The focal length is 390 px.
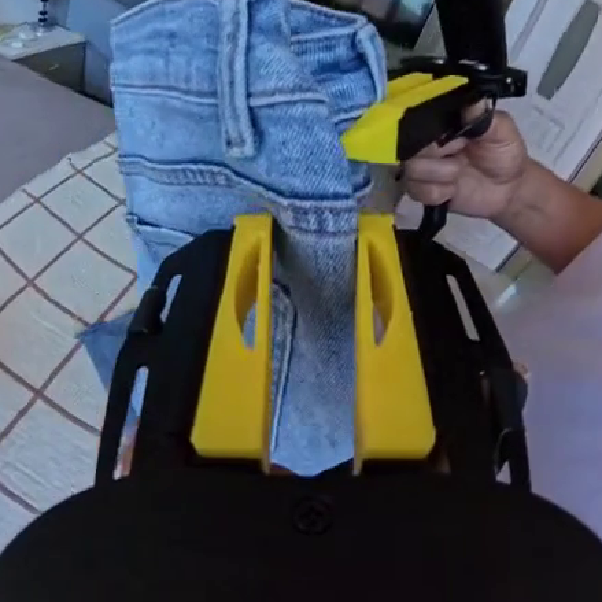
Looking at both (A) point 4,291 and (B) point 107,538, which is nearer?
(B) point 107,538

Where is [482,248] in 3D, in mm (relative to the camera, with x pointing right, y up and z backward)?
(1617, 411, -3204)

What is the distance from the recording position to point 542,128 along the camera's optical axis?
2502 millimetres

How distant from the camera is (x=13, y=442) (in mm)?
683

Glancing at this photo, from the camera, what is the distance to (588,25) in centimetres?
190.8

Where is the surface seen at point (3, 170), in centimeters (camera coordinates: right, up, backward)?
(-107.2, 40.9, -107.4)

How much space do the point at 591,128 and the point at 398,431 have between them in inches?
138.90

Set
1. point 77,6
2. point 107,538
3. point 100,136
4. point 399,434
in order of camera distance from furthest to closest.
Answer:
1. point 77,6
2. point 100,136
3. point 399,434
4. point 107,538

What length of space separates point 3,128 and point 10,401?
1.17 meters

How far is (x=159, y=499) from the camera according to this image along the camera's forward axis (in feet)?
0.18

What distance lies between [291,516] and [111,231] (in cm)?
126.6

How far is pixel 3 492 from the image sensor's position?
0.61 m

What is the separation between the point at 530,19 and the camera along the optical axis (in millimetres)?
2065

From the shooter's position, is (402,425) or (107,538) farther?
(402,425)

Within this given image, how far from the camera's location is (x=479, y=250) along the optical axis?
3.22m

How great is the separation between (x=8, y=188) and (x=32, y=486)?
962mm

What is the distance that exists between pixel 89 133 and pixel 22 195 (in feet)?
1.57

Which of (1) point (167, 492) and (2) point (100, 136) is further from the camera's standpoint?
(2) point (100, 136)

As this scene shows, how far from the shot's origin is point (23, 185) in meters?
1.08

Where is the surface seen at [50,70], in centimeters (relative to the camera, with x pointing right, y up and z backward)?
(-167.2, 141.8, -187.9)

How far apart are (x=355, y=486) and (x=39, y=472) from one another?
2.956ft

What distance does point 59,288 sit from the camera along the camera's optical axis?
948 millimetres

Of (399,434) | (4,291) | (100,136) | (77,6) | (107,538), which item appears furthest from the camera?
(77,6)
